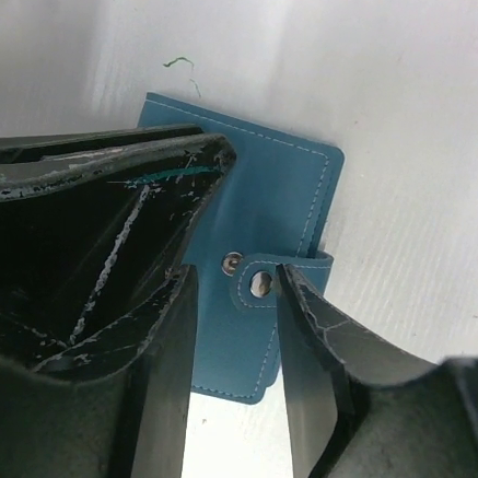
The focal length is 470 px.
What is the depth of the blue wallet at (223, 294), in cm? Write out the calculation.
Actual size ≈ 10.6 cm
Opposite edges: (212, 394), (243, 122)
Apparent size = √((243 - 212)² + (394 - 122)²) = 274 px
Distance = focal length · actual size / apparent size = 470 · 10.6 / 274 = 18.2 cm
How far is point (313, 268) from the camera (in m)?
0.177
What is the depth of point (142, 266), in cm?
13.9
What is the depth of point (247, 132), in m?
0.172
